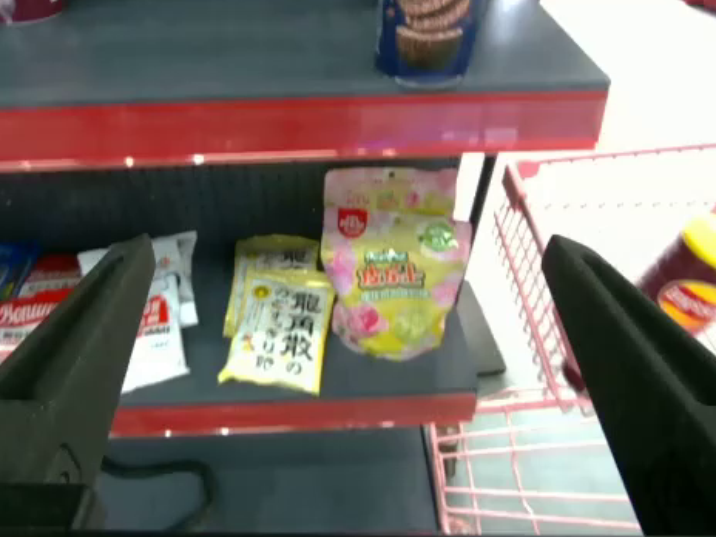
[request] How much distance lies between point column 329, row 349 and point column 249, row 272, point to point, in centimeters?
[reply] 17.1 centimeters
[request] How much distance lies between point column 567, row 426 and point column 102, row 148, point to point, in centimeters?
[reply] 118.6 centimeters
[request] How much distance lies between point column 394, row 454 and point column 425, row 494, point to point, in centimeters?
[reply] 9.1 centimeters
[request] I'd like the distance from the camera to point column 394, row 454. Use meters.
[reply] Looks like 1.003 meters.
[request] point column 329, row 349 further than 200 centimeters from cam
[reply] Nope
